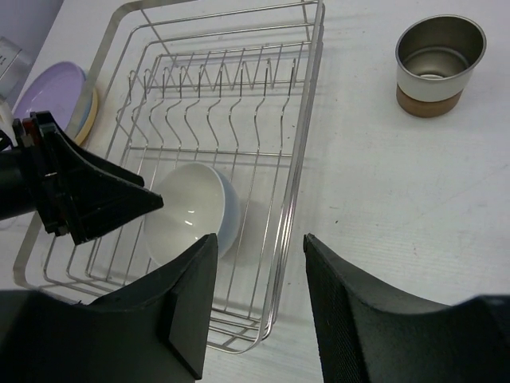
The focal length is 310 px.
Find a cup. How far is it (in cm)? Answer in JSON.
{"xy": [440, 51], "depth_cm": 33.8}
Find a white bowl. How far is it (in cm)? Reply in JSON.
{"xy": [201, 199], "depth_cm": 36.4}
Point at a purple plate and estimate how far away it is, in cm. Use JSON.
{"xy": [53, 92], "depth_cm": 58.6}
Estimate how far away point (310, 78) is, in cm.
30.9
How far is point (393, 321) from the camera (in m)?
0.05
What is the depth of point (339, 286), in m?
0.08
